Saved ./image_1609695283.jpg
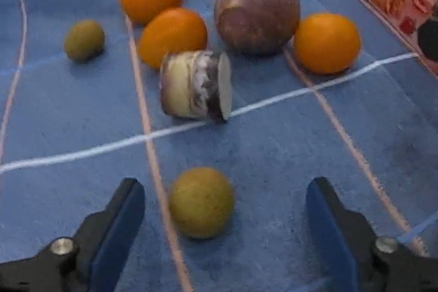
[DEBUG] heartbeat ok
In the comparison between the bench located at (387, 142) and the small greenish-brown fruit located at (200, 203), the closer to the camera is the small greenish-brown fruit.
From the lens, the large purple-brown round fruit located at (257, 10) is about 15.5 cm away.
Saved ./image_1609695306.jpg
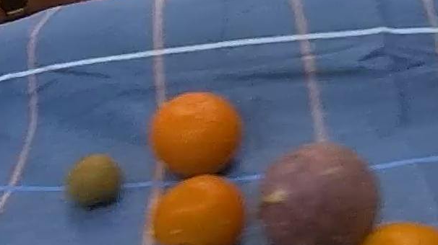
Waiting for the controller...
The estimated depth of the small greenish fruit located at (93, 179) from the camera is 21.6 cm.
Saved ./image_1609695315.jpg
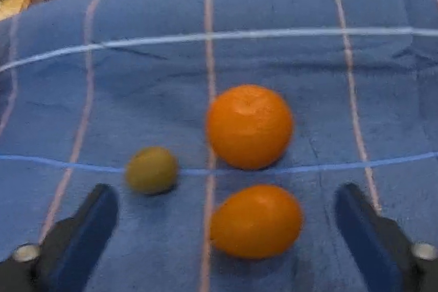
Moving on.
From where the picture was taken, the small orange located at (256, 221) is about 12.4 cm away.
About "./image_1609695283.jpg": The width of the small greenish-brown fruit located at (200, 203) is 2.5 cm.
